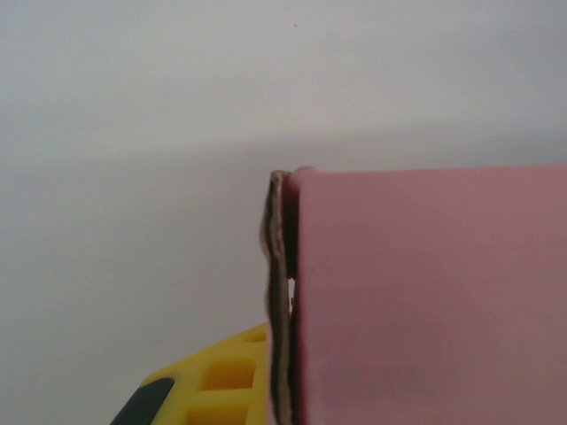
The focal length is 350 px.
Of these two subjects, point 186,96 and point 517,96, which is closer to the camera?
point 186,96

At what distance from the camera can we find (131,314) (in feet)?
0.58

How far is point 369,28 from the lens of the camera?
31.3cm

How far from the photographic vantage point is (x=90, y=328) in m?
0.17

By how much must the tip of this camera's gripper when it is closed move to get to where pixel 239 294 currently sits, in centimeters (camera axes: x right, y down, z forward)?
(-2.5, 1.1, 9.9)

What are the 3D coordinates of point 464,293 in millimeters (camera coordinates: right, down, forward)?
(33, 14, 61)

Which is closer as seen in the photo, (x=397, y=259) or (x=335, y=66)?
(x=397, y=259)

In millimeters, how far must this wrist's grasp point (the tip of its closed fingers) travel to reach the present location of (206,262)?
112

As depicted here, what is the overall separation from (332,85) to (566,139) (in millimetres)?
208

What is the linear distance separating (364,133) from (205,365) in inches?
8.77

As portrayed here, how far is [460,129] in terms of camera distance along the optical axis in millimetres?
277

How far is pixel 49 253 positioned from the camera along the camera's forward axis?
0.18 metres

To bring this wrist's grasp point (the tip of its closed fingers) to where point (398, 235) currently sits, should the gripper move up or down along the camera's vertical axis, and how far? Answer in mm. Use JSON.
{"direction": "up", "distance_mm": 30}

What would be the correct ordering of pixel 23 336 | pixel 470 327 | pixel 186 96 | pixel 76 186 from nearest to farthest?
pixel 470 327, pixel 23 336, pixel 76 186, pixel 186 96

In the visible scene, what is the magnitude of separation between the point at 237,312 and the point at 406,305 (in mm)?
140

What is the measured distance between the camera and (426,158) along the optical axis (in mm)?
258

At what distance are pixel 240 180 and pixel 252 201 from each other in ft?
0.06

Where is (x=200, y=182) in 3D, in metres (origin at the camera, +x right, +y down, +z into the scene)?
(-0.050, -0.019, 0.217)

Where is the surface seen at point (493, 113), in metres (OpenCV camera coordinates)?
(0.181, -0.084, 0.292)

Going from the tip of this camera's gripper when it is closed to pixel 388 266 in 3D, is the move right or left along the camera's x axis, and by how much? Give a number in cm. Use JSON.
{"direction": "right", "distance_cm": 1.8}

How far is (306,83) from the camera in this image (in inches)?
10.61

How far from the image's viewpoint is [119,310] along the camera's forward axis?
17.7 cm

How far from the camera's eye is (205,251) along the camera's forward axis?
19.9cm

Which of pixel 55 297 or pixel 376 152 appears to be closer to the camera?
pixel 55 297

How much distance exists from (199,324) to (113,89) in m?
0.17

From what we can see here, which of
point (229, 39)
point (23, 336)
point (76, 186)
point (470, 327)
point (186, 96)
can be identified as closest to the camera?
point (470, 327)

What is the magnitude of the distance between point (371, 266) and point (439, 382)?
2.1 cm
